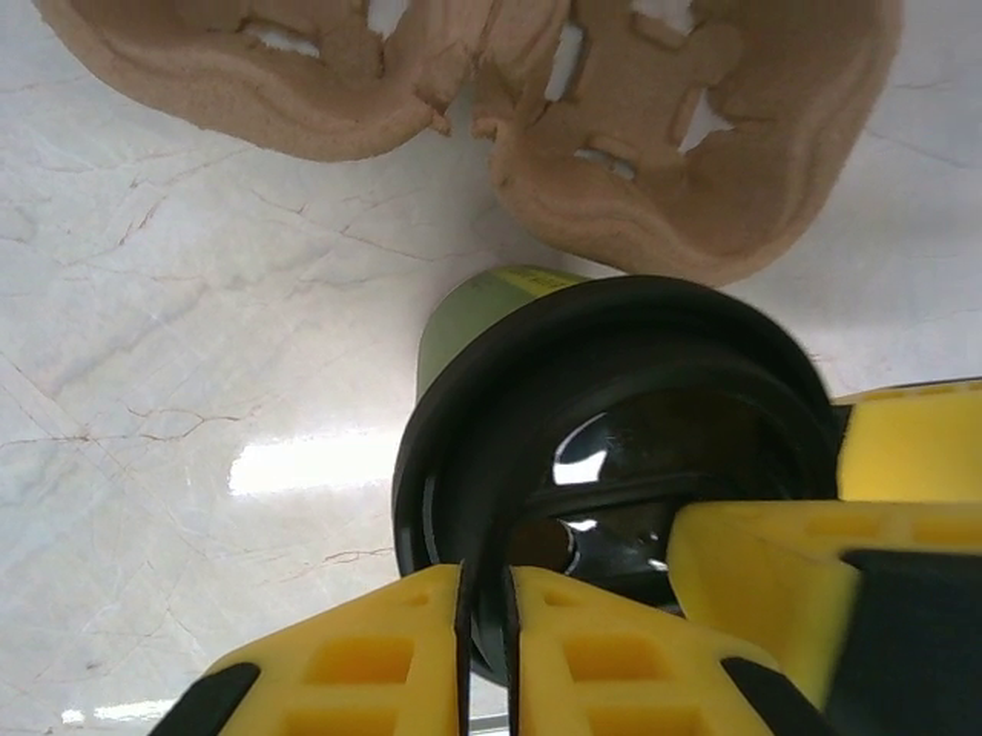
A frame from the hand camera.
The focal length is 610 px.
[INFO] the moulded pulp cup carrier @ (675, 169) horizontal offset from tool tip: 6.5 cm to the right.
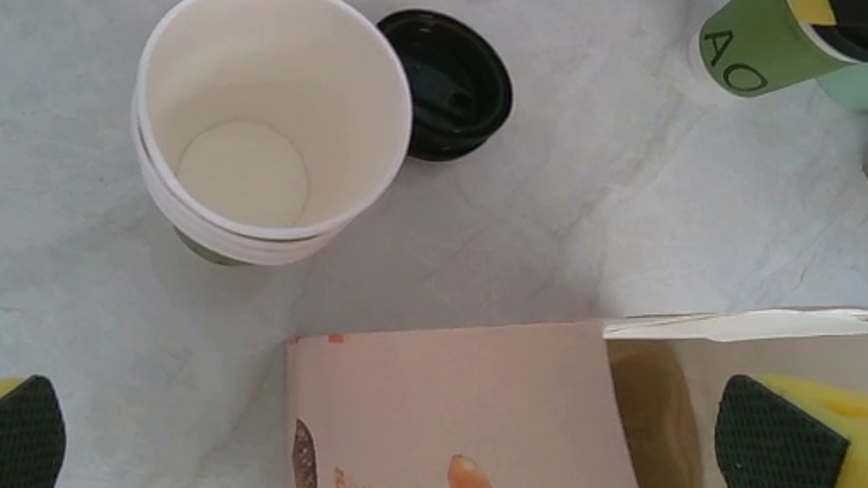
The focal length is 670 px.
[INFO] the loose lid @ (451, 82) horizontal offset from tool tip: 4.1 cm to the right.
